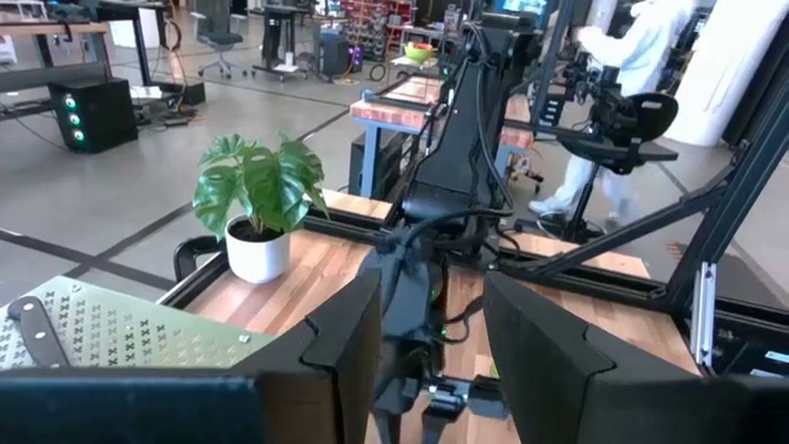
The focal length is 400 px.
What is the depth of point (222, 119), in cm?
409.7
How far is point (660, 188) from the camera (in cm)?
353.5
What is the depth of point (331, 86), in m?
5.46
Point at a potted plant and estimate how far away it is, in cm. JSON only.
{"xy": [264, 179], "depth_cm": 50.1}
